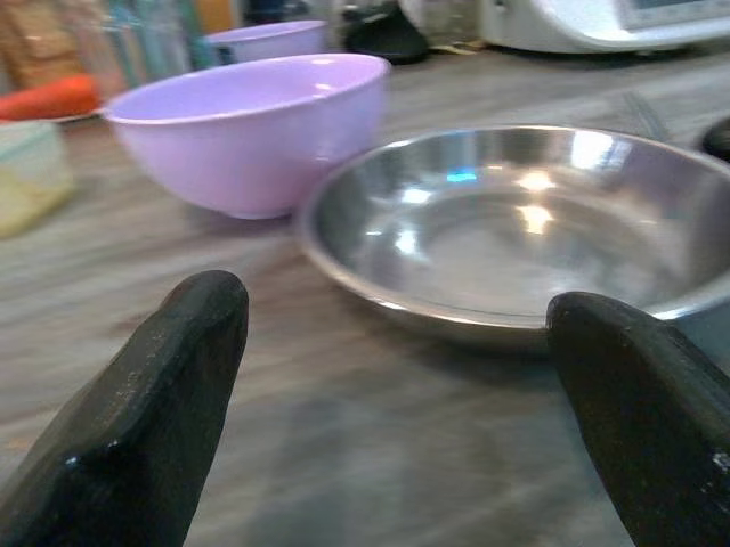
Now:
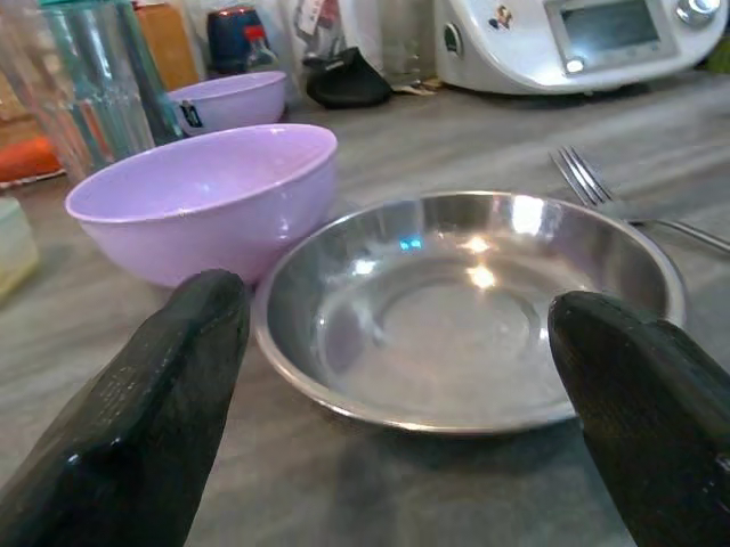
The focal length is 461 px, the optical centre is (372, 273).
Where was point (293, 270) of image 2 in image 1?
[337, 190]
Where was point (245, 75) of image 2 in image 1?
[282, 24]
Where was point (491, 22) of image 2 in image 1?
out of view
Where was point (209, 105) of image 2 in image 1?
[245, 47]
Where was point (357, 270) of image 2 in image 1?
[405, 197]
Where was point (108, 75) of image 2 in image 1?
[149, 3]
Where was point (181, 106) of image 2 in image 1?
[218, 48]
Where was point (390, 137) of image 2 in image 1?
[431, 90]
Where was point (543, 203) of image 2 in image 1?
[609, 138]
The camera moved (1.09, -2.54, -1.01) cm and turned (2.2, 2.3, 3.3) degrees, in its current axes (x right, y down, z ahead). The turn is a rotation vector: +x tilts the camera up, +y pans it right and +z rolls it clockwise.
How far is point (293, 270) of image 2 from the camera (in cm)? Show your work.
Same point in image 1: (337, 190)
Lens distortion: small
Corrected for the turn = (337, 190) rotated by (-2.2, -2.3, -3.3) degrees = (314, 211)
Parallax in y = 211 − 270 = -59 px
Pixels from centre = 211 − 273 = -62 px
Depth = (focal length × move down − pixels from centre × move ahead) / parallax = (461 × (-2.54) − (-62) × (-1.01)) / (-59) = (-1170.94 − 62.62) / (-59) = -1233.56 / (-59) = 20.9 cm
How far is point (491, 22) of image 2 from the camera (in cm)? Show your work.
Same point in image 1: out of view, so can't triangulate
Depth ≈ 44.7 cm
